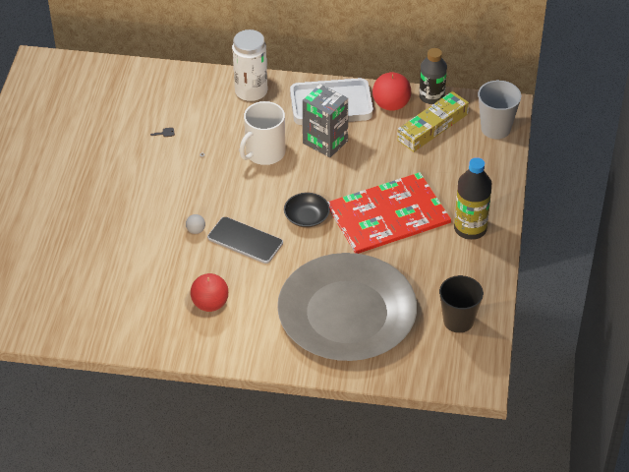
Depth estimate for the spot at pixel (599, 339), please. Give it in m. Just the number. 3.46
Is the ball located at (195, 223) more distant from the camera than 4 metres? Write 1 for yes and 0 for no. 0
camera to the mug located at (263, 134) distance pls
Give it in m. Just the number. 3.32
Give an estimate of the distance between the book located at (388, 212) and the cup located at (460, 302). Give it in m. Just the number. 0.28
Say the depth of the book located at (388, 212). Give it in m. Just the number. 3.28
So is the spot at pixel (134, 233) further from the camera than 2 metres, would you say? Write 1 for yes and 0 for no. 1
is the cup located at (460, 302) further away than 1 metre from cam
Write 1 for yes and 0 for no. 1
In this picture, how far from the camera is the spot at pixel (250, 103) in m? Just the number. 3.51
